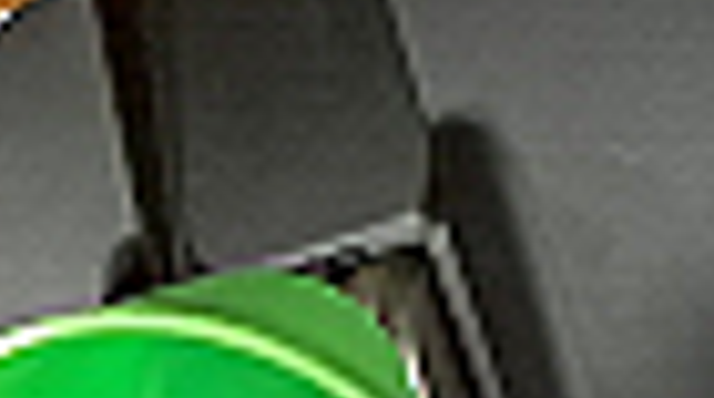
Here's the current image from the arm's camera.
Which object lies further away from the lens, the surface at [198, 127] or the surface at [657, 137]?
The surface at [198, 127]
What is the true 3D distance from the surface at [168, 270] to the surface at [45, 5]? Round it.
8 inches
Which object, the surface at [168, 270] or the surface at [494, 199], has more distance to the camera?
The surface at [168, 270]
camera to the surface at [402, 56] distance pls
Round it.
20 inches
